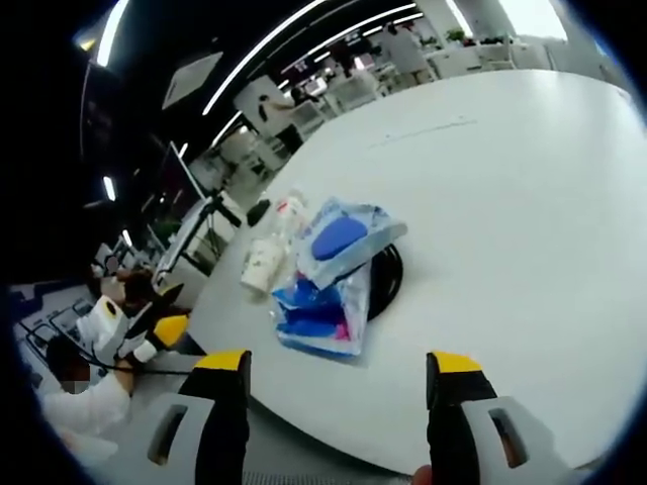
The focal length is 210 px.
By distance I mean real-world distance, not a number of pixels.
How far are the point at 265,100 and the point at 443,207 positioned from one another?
3408 mm

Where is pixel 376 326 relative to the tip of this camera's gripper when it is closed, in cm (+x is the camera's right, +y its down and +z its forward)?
(3.2, 2.1, 7.8)

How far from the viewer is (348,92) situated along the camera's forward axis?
204.7 centimetres

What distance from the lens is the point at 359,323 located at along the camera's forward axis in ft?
0.618

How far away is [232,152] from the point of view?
407.6 cm

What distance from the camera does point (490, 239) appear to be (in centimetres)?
18.3

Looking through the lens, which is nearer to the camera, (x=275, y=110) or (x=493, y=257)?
(x=493, y=257)

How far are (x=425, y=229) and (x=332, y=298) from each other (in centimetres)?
14.2

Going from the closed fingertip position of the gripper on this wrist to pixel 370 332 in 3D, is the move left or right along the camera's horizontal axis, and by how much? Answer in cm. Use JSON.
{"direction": "right", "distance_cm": 2.5}

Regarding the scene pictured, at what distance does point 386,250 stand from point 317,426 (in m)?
0.210

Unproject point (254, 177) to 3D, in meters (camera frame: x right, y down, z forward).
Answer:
(-1.796, -1.686, 4.349)

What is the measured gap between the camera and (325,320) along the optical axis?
223mm

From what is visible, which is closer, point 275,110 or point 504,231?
point 504,231

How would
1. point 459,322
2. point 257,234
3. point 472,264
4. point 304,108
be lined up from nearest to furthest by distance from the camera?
point 459,322 < point 472,264 < point 257,234 < point 304,108

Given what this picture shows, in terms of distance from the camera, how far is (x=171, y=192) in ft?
2.061

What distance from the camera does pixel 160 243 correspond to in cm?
105.0

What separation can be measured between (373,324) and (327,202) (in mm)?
241

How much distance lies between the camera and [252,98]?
146.92 inches

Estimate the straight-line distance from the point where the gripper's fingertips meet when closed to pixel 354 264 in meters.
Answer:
0.082

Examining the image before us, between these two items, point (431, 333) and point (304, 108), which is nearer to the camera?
point (431, 333)

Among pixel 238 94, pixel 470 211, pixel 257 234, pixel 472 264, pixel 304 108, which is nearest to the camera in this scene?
pixel 472 264

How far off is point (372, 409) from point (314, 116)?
309.8 cm

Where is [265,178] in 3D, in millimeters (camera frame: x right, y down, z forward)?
(-1439, -1547, 4109)

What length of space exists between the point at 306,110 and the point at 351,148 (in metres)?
2.527

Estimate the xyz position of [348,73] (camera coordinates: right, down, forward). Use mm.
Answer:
(164, -2125, 1867)

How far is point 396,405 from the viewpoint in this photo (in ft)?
0.471

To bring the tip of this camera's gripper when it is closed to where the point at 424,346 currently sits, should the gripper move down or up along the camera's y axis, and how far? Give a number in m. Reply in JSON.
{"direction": "down", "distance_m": 0.028}
